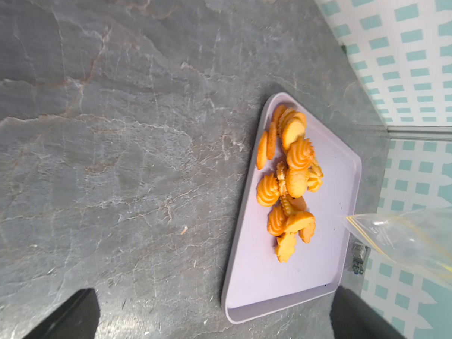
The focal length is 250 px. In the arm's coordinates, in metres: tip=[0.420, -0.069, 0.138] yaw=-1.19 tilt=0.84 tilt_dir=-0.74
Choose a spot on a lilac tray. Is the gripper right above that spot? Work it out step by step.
Lilac tray: at (265, 285)
Spot straight below the gripper: (92, 219)
Offset right in the picture ≈ 0.221 m
Offset up in the picture ≈ -0.145 m
Picture right, in the arm's axes = (cos(yaw), sin(yaw)) = (cos(-1.19), sin(-1.19)) = (0.372, -0.928)
Picture up, in the arm's axes = (-sin(yaw), cos(yaw)) = (0.928, 0.372)
Move = offset right × picture right + offset up × picture up = 0.221 × (0.372, -0.928) + (-0.145) × (0.928, 0.372) = (-0.052, -0.259) m
New position = tip + move = (0.420, -0.069) + (-0.052, -0.259) = (0.368, -0.328) m
Distance to move = √((-0.052)² + (-0.259)²) = 0.264 m
Lined up (within 0.02 m)? 0.264 ≥ 0.02, so no
